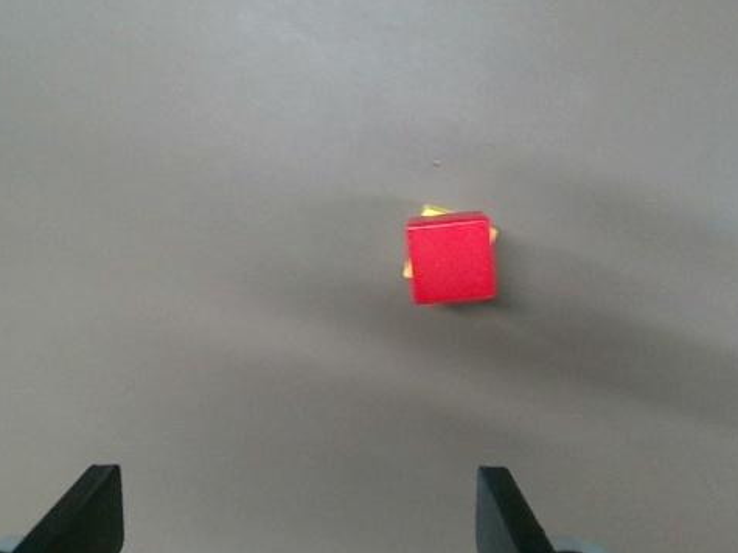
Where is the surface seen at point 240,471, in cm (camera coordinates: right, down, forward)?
(-10.8, 16.3, 50.4)

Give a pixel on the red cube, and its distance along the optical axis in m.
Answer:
(451, 261), 0.358 m

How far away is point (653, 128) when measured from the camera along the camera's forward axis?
42.8 centimetres

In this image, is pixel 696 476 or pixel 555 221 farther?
pixel 696 476

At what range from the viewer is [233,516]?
20.21 inches

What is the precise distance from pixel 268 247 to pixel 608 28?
0.954ft

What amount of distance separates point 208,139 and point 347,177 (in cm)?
11.0

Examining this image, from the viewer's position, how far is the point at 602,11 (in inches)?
16.36

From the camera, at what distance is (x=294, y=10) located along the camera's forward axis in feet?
1.41

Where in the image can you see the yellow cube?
(432, 210)

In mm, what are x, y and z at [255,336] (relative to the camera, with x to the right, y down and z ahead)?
(-91, 48, 481)

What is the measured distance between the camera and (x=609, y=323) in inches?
18.05

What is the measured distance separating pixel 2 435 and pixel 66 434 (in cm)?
6.1

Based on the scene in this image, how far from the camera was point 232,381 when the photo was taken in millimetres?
489

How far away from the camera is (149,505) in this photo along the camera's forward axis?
0.52 metres

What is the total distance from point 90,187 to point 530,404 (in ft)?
1.26

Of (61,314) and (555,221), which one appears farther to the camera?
(61,314)

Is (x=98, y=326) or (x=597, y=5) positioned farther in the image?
(x=98, y=326)

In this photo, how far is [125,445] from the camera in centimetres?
50.8
